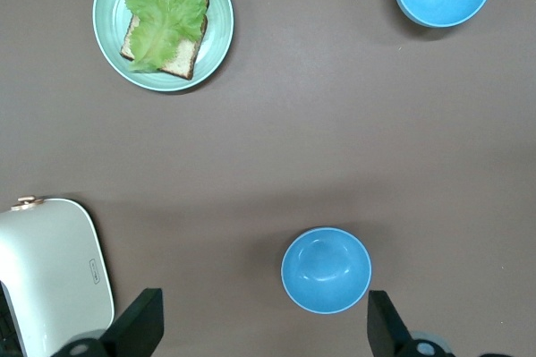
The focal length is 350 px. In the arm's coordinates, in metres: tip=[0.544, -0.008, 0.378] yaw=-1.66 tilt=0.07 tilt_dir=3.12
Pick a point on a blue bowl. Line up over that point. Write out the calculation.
Blue bowl: pixel (327, 266)
Going straight down, the gripper lands at: (281, 168)
Offset right in the picture ≈ 0.070 m
Offset up in the picture ≈ -0.160 m
Picture right, in the arm's axes = (cos(yaw), sin(yaw)) = (cos(-1.66), sin(-1.66)) = (-0.089, -0.996)
Picture up, in the arm's axes = (-sin(yaw), cos(yaw)) = (0.996, -0.089)
Move = offset right × picture right + offset up × picture up = 0.070 × (-0.089, -0.996) + (-0.160) × (0.996, -0.089) = (-0.166, -0.055) m
New position = tip + move = (0.544, -0.008) + (-0.166, -0.055) = (0.378, -0.063) m
Length of the move = √((-0.166)² + (-0.055)²) = 0.175 m
Already lined up (within 0.02 m)? 0.175 ≥ 0.02, so no
